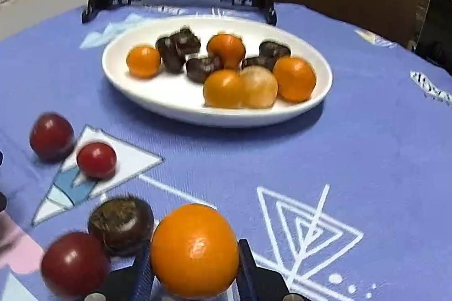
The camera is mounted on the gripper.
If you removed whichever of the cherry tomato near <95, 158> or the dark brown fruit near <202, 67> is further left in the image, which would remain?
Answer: the dark brown fruit
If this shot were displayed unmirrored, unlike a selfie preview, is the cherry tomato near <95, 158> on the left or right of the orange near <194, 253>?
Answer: left
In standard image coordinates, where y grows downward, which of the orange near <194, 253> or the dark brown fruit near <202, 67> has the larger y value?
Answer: the orange
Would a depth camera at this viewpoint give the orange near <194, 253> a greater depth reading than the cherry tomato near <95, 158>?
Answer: no
